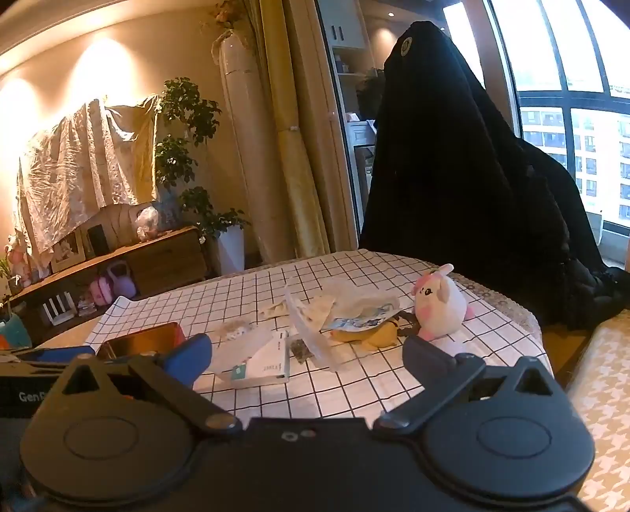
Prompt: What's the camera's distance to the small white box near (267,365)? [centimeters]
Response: Close to 41.3cm.

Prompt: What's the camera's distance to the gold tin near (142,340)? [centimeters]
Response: Close to 49.1cm.

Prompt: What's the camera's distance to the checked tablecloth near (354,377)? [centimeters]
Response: Close to 38.5cm.

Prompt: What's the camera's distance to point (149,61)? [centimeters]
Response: Close to 149.0cm.

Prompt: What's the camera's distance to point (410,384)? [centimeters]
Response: Close to 34.9cm.

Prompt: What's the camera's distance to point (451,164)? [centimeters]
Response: Close to 68.9cm.

